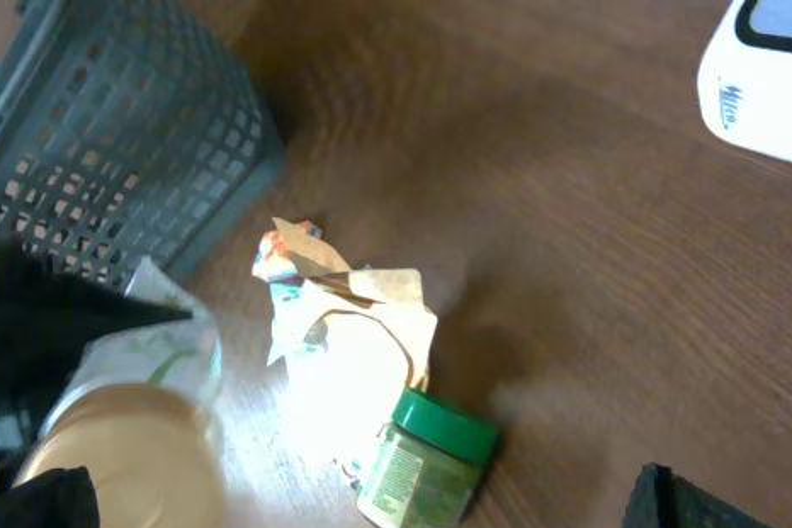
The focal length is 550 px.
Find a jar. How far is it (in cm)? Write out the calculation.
Location: (439, 442)
Opposite edges: (380, 452), (471, 494)
Size in the image = sqrt((471 - 380)^2 + (494 - 452)^2) = 100 px
Physical size ≈ 6.1 cm
Distance = focal length * physical size / size in the image = 550 * 6.1 / 100 = 33.5 cm
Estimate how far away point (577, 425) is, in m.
0.337
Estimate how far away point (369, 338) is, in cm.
38.5
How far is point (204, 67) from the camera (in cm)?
59.7
